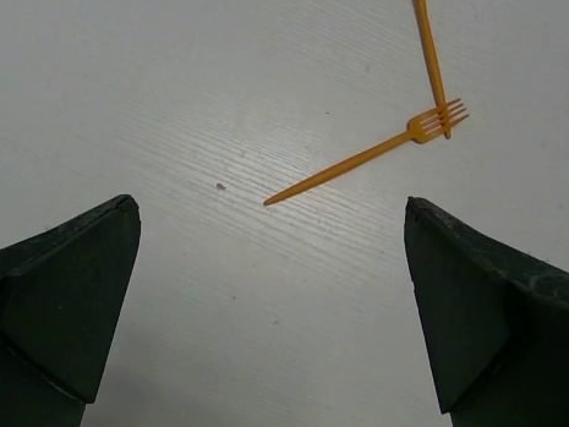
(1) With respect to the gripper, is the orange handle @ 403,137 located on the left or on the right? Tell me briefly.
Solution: Right for the orange handle @ 403,137.
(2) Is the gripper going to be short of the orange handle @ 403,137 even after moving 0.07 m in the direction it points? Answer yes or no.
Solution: Yes
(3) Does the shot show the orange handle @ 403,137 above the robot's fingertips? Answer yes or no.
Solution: Yes.
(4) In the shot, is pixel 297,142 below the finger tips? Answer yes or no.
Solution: No.
